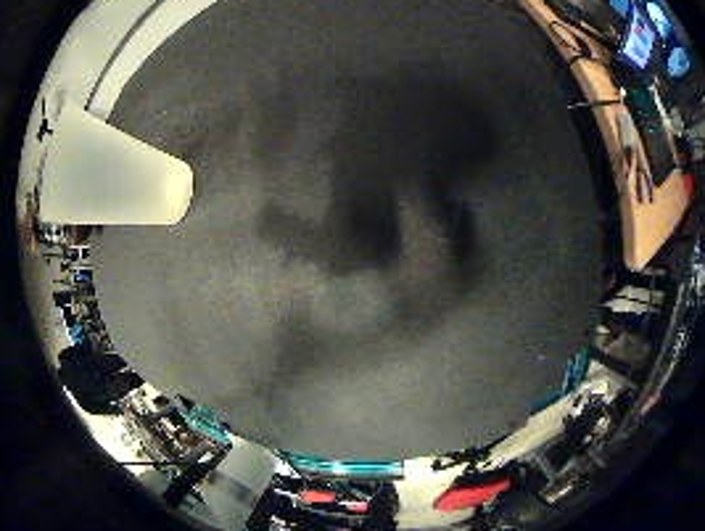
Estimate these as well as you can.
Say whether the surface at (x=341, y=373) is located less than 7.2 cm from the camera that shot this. no
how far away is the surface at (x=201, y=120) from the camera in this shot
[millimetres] 169
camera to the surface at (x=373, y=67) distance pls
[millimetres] 136
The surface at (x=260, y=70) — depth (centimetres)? 15.1
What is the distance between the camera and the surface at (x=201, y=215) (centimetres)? 18.1
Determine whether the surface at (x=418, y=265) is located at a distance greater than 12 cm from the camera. yes
